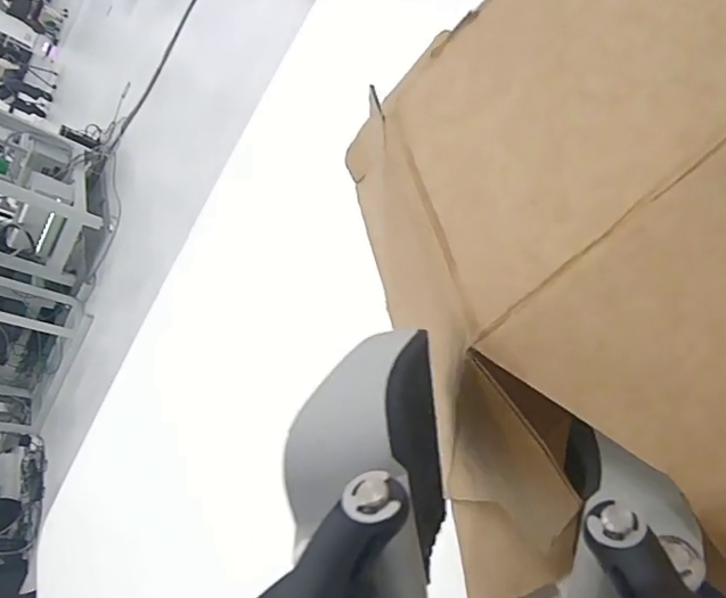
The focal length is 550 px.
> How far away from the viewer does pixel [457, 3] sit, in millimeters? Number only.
265
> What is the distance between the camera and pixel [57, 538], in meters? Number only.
0.495
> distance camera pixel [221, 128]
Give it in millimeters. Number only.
2666
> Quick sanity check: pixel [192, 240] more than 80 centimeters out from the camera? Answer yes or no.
no
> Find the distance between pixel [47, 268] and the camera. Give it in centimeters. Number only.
392.6
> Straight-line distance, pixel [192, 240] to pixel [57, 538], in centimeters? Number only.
28.6
